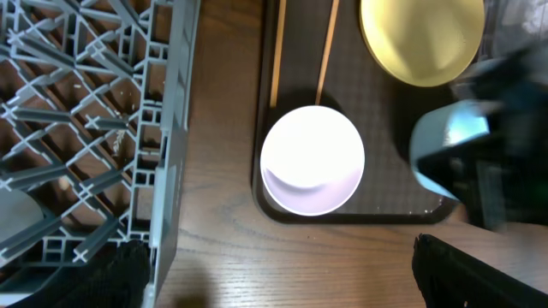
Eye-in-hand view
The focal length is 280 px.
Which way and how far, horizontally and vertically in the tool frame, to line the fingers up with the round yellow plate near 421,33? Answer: 19.6 centimetres right, then 5.5 centimetres up
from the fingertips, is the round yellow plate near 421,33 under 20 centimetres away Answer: no
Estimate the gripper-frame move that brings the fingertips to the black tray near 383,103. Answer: 14.2 centimetres right, then 3.0 centimetres down, then 29.0 centimetres forward
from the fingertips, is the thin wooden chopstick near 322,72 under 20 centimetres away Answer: no
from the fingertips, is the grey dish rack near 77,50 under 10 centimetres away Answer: no
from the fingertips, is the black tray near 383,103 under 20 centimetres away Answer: no
